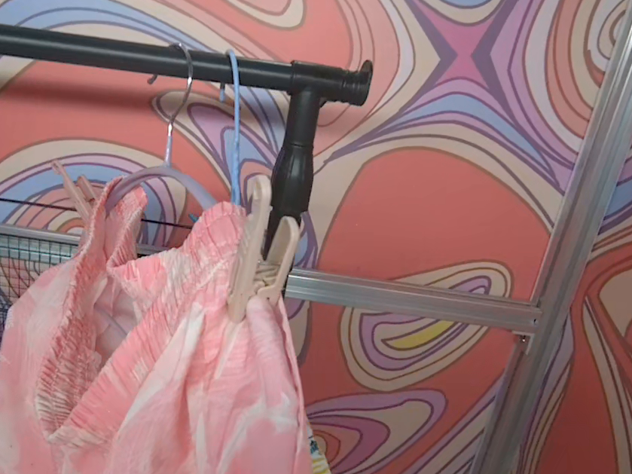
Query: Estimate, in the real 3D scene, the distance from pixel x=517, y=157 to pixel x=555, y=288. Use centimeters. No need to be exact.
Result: 16 centimeters
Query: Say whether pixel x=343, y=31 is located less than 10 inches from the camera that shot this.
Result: No
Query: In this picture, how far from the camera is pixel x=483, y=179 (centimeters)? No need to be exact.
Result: 67 centimeters
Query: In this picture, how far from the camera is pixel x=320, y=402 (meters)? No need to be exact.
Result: 0.76 meters
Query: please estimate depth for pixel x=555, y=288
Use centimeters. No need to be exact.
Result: 68 centimeters
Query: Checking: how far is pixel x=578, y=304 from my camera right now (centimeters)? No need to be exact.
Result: 67 centimeters
